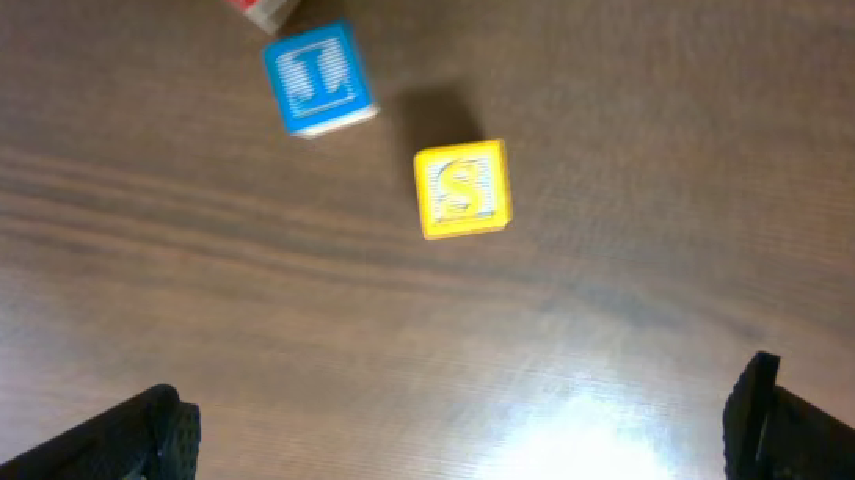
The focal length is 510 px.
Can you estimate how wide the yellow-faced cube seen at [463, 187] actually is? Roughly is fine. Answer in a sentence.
A grasp on the yellow-faced cube seen at [463, 187] requires a jaw opening of about 32 mm.
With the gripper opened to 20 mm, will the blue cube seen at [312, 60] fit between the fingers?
no
